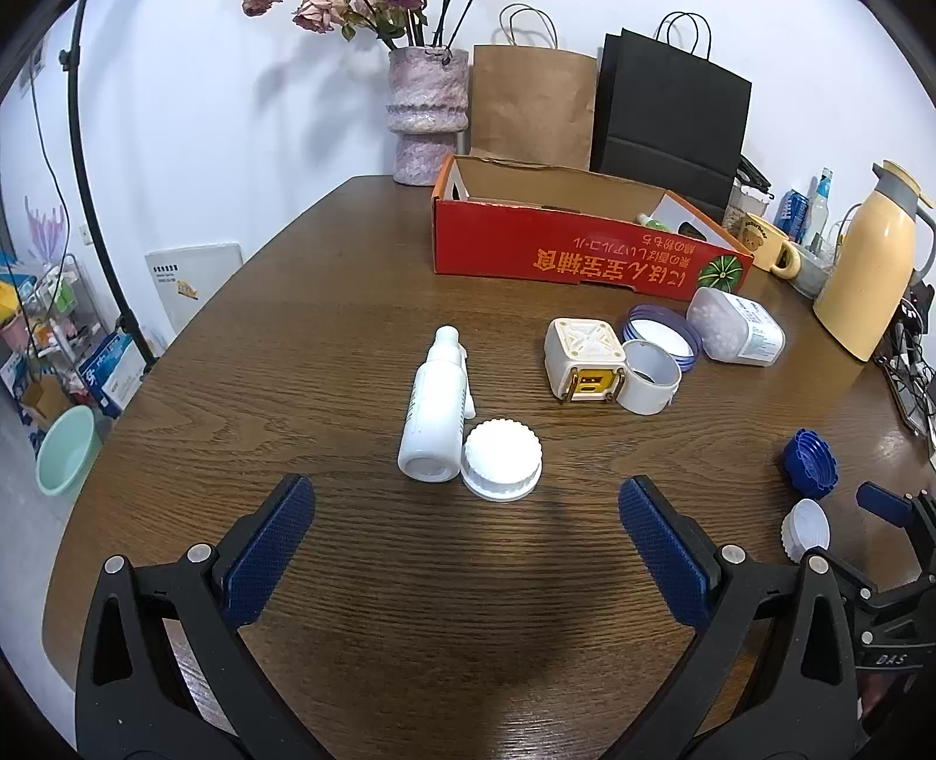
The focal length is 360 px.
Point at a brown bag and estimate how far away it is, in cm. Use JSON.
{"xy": [531, 96], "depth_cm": 44.6}
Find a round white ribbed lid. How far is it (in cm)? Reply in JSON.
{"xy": [502, 455], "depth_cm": 16.3}
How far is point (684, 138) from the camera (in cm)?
40.9
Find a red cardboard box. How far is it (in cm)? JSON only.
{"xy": [502, 217], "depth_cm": 26.8}
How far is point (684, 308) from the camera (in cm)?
31.0
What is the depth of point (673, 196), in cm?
41.5
